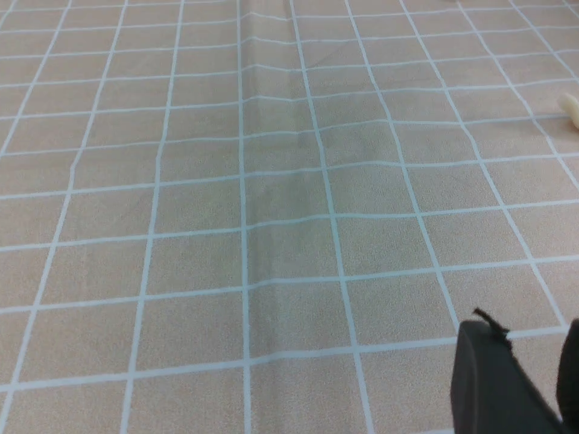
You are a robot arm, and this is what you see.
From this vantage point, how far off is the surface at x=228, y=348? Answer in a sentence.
Its depth is about 0.244 meters.

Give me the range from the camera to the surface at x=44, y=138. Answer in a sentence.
The depth is 0.362 meters.

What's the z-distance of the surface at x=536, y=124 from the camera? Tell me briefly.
Depth: 0.353 meters.

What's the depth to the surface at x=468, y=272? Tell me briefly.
0.268 meters or so.

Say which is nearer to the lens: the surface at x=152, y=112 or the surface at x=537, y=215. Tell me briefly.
the surface at x=537, y=215

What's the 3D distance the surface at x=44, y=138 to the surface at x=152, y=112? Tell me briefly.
Straight line: 0.069 meters.

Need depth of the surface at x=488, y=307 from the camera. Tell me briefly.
0.253 meters, roughly.

